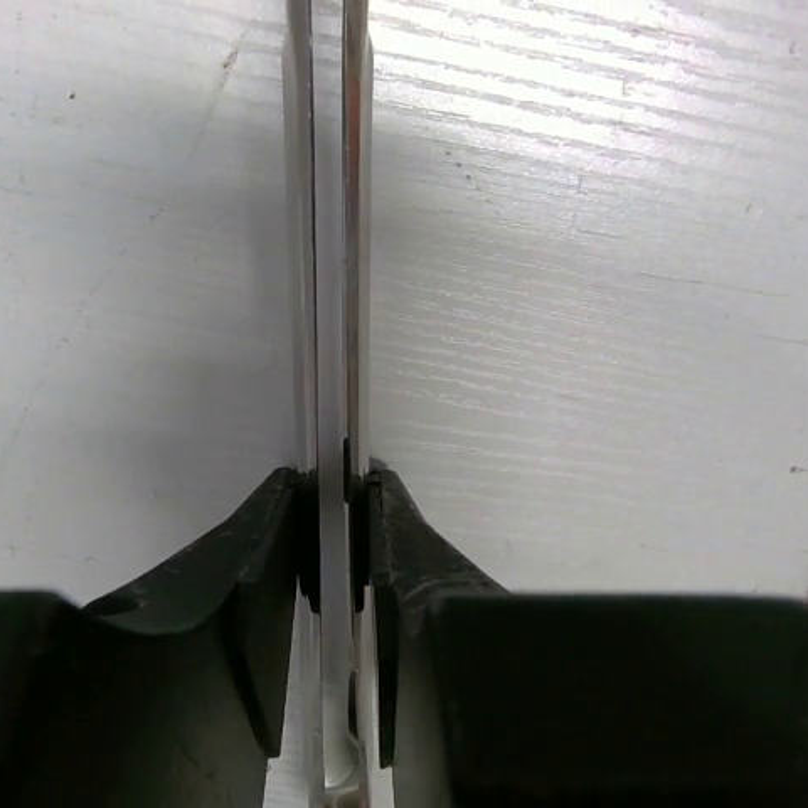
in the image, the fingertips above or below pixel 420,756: above
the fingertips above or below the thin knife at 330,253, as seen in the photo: below
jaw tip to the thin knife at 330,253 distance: 5.1 centimeters
